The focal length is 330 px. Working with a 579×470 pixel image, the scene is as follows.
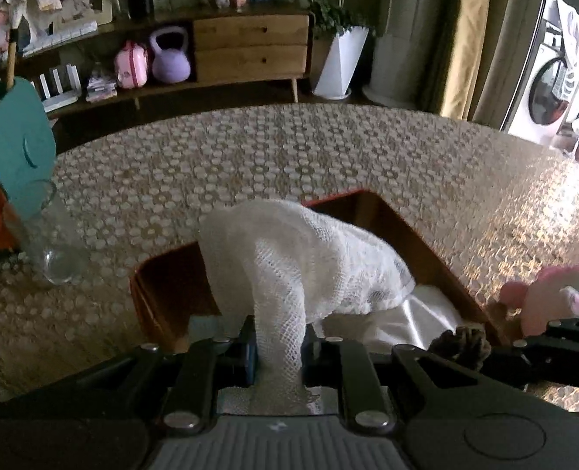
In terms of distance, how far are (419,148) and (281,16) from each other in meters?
1.12

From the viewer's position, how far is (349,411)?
6.1 cm

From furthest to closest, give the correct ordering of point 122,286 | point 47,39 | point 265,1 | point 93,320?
1. point 265,1
2. point 47,39
3. point 122,286
4. point 93,320

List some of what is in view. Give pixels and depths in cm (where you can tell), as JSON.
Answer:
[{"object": "orange-rimmed wooden tray", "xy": [403, 227], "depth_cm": 21.9}, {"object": "shiny white fabric", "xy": [424, 313], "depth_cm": 17.0}, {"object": "white mesh cloth", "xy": [301, 260]}, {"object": "clear glass", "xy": [49, 243]}]

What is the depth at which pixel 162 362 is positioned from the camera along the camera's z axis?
8.1cm

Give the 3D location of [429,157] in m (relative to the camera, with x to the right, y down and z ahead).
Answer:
(0.186, -0.104, 0.397)

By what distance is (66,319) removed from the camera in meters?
0.21

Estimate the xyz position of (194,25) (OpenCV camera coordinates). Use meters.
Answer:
(-0.377, -0.857, 1.090)

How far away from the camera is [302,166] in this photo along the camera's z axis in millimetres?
358

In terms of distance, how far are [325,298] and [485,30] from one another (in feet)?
5.36

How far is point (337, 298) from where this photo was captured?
13.7 centimetres

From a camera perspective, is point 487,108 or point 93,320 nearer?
point 93,320

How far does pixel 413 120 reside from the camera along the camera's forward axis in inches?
18.38

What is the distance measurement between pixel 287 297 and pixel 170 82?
1.45 m

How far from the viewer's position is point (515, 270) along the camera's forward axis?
0.28m

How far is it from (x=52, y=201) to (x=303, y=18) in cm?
137.2

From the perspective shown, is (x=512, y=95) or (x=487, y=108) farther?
(x=487, y=108)

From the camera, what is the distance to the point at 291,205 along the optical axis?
0.15 metres
